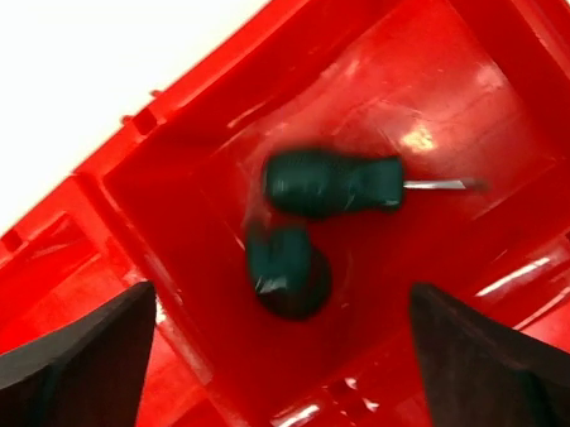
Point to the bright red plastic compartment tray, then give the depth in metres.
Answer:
(167, 153), 0.190 metres

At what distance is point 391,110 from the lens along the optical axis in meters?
0.225

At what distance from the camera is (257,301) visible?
211 millimetres

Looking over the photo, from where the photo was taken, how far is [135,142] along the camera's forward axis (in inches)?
6.60

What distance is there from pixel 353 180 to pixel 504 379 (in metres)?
0.134

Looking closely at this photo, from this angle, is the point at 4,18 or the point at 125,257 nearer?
the point at 125,257

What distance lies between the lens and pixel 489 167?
0.721 feet

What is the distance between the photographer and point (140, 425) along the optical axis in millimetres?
260

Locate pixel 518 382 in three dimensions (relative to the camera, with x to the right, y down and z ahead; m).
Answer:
(0.038, 0.028, 0.080)

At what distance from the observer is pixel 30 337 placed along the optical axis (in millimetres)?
266

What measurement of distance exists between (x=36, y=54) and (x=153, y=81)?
0.216ft

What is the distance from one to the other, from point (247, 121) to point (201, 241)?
6.0cm

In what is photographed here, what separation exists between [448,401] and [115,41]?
0.222m

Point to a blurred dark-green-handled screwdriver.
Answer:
(331,182)

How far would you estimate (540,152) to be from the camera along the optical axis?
215 millimetres

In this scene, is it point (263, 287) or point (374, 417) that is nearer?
point (374, 417)

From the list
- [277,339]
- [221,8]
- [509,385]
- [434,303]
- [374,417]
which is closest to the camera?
[509,385]

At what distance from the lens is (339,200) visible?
0.702 feet

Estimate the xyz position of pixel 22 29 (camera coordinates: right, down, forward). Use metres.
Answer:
(-0.135, -0.095, 0.255)
